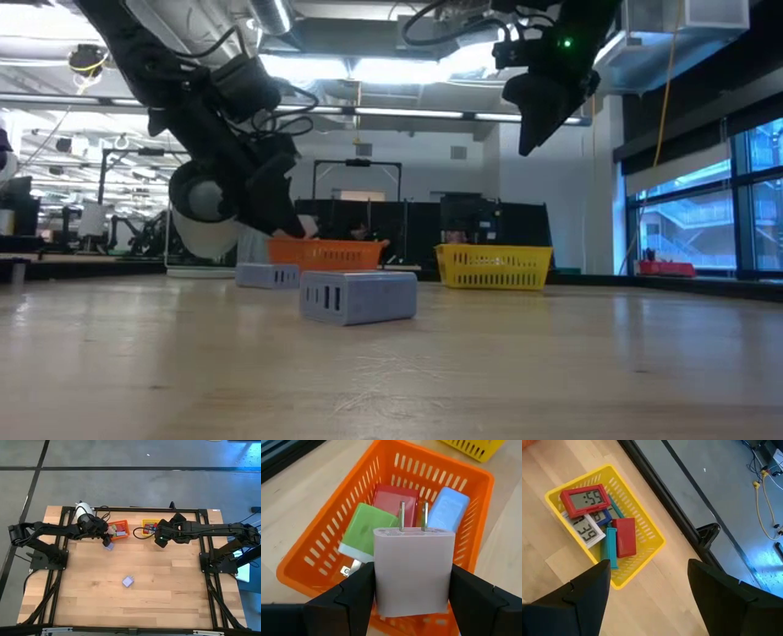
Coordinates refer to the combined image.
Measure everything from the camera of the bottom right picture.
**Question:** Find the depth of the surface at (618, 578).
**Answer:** Depth: 24.8cm.

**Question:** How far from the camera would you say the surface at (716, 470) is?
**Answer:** I'd say 205.2cm.

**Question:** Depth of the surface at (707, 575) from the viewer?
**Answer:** Roughly 8.5cm from the viewpoint.

